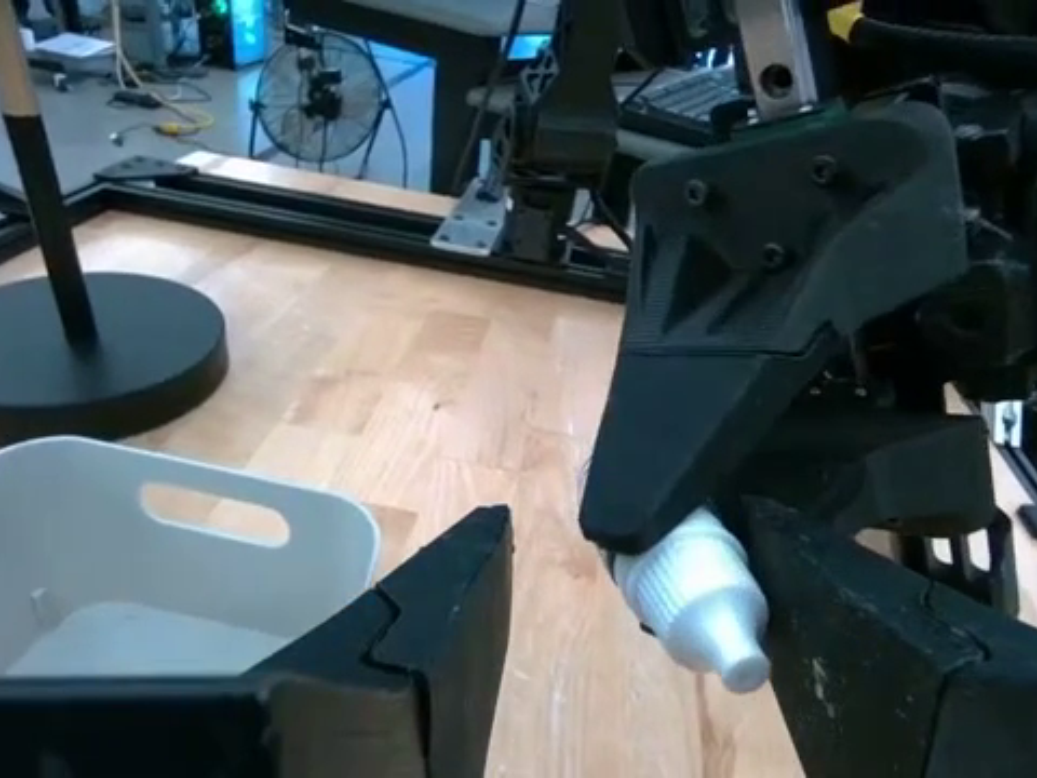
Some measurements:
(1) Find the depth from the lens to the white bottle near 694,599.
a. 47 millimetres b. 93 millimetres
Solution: b
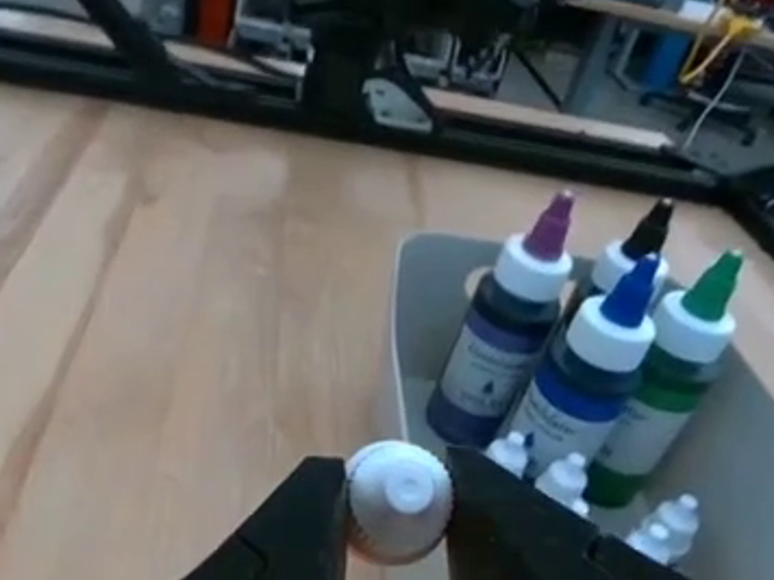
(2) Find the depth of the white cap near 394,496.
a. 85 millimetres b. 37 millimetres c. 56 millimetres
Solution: a
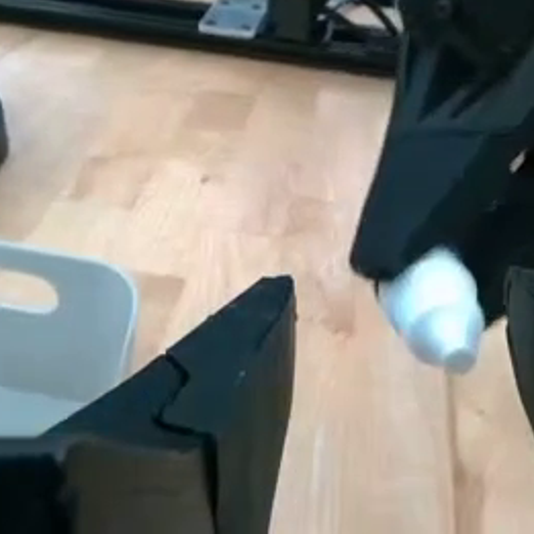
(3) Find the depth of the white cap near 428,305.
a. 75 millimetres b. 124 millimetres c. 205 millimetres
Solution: b
